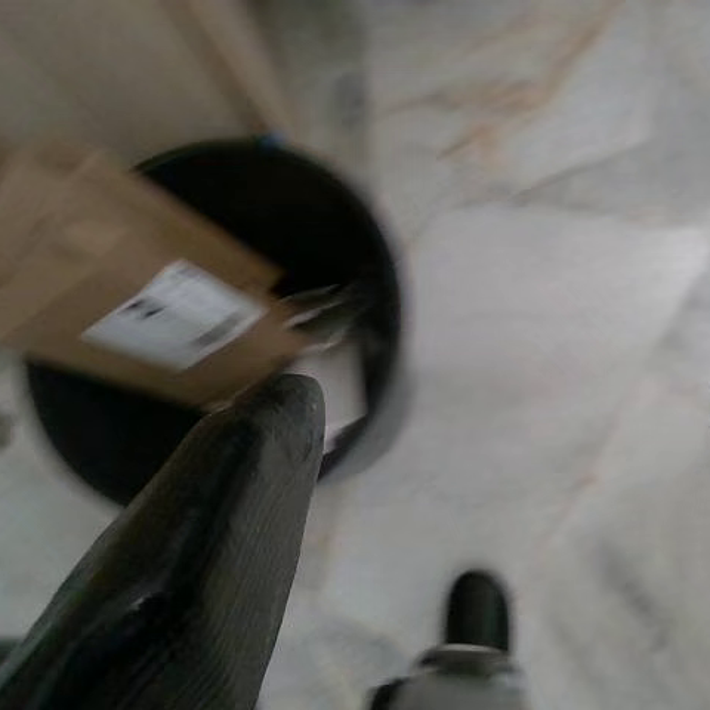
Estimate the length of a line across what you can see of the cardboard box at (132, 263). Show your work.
Physical span ~ 15.7 cm
Endpoints: (97, 375), (157, 188)
Span in pixels = sqrt((157 - 97)**2 + (375 - 188)**2) = 196 px
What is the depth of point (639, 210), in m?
0.70
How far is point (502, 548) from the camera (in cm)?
64.8
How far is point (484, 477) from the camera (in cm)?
66.7
